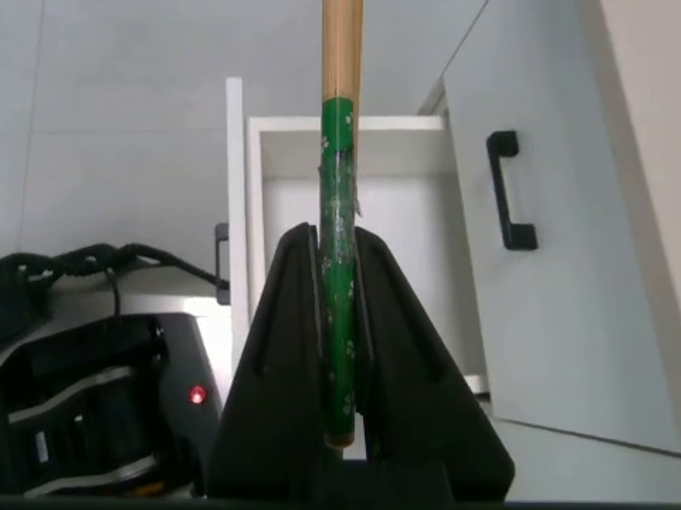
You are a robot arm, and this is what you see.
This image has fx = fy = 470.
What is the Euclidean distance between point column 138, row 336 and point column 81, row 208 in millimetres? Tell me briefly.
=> Just about 424 mm.
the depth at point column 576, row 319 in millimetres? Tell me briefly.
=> Approximately 343 mm.
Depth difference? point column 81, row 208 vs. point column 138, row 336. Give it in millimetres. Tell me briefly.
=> My estimate is 240 mm.
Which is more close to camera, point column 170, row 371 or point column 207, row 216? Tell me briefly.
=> Point column 170, row 371 is closer to the camera.
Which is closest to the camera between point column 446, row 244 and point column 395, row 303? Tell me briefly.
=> Point column 395, row 303, by the look of it.
